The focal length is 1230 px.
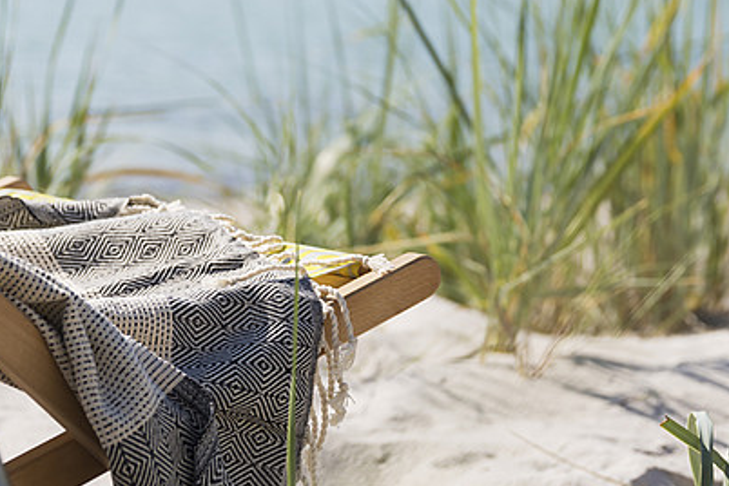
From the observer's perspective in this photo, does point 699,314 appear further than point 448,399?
Yes

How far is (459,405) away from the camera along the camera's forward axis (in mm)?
2433

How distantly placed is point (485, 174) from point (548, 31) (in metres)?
0.51

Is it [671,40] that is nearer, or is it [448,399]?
[448,399]

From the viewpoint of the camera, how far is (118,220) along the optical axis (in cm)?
185

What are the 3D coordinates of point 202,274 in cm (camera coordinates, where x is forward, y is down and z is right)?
(166, 4, -22)

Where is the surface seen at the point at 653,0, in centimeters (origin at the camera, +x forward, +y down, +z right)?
(304, -61, 73)

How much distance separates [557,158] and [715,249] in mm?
813

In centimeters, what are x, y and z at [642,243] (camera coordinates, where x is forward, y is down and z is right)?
(322, 0, 74)

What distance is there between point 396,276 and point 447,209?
1.58 meters

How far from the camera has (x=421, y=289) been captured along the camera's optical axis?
156 cm

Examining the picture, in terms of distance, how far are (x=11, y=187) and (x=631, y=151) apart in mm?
1232

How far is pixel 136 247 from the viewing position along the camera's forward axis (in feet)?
5.84

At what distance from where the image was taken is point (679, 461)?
2133 millimetres

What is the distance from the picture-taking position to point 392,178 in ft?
12.0

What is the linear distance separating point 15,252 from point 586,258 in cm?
203

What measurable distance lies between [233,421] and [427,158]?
177 centimetres

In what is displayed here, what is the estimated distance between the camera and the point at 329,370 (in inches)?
59.8

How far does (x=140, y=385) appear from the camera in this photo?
4.31 feet

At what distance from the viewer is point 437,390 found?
2498mm
